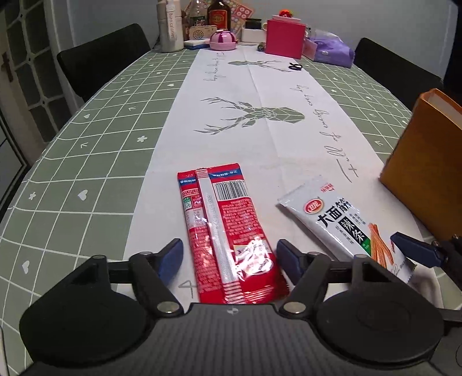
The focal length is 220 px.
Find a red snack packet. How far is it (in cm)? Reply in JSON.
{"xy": [236, 269], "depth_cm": 14.1}
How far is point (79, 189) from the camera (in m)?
0.195
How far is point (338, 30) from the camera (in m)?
0.659
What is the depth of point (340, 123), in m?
0.288
